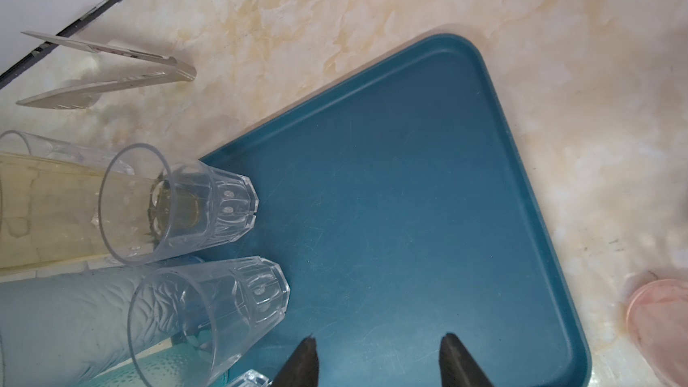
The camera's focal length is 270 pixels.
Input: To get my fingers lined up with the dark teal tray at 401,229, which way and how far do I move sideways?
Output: It comes to 2.2 cm right.
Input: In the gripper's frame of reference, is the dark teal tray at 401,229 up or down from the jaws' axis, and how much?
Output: Go 4.0 cm down.
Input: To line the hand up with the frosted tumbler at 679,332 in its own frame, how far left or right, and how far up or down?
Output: You'd move 14.4 cm right and 2.6 cm down.
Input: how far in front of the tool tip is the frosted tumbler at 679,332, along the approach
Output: Estimated 2.5 cm.
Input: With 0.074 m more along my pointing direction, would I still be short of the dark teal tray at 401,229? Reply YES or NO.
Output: YES
